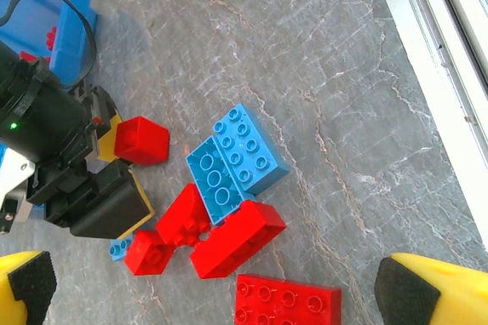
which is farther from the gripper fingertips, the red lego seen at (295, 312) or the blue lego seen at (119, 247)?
The blue lego.
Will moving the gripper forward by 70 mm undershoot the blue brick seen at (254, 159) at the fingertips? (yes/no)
Yes.
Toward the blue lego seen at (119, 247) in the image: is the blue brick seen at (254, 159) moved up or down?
Down.
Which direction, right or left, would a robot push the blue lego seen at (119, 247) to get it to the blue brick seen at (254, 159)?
Right.
